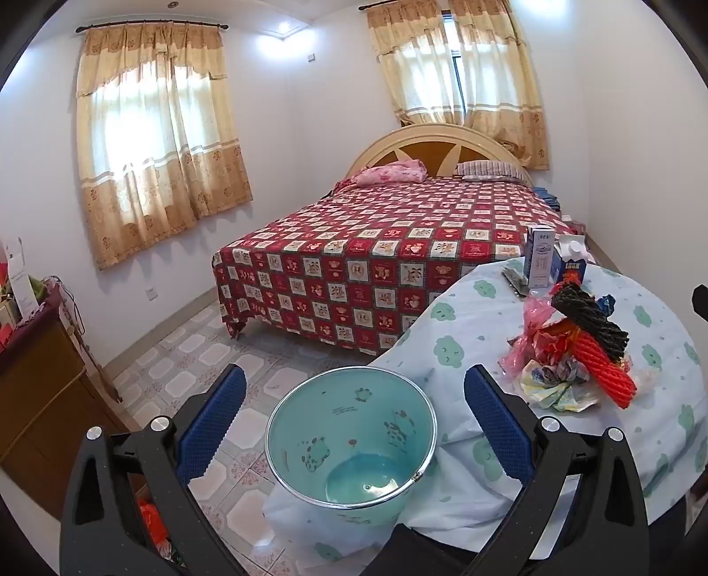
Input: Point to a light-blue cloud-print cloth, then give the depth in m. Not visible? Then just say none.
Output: column 465, row 328, 0.4 meters
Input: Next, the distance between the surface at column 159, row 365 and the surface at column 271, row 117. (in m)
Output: 2.6 meters
